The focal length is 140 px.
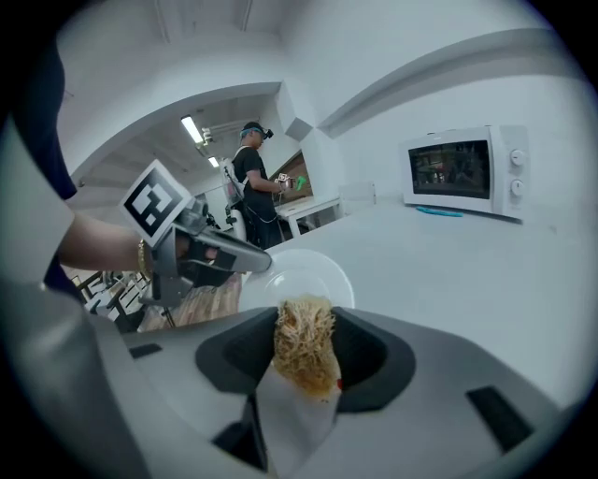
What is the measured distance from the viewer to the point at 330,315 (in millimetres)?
100

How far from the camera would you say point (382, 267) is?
23.4 centimetres

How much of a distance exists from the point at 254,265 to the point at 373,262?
214mm

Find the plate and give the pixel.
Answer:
(304, 278)

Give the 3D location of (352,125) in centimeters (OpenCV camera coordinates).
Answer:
(43.4, -99.5, 100.6)

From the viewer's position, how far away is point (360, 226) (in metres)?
0.442

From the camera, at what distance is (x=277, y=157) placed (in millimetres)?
2635

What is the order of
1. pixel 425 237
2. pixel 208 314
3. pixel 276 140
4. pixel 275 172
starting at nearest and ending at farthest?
1. pixel 425 237
2. pixel 208 314
3. pixel 276 140
4. pixel 275 172

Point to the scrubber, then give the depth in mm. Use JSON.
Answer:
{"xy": [304, 344], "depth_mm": 93}

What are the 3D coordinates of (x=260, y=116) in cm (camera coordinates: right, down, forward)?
(-97.6, -277.6, 252.6)

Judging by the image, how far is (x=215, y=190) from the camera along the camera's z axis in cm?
513.0

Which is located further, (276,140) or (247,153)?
(276,140)

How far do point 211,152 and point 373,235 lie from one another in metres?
5.277

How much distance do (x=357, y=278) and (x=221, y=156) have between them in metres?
6.243

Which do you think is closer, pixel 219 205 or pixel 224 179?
pixel 224 179

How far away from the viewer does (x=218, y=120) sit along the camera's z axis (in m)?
2.619

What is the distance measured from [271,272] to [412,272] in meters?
0.225

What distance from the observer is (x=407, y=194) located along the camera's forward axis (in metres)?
0.459

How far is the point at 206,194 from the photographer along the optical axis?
5053 millimetres
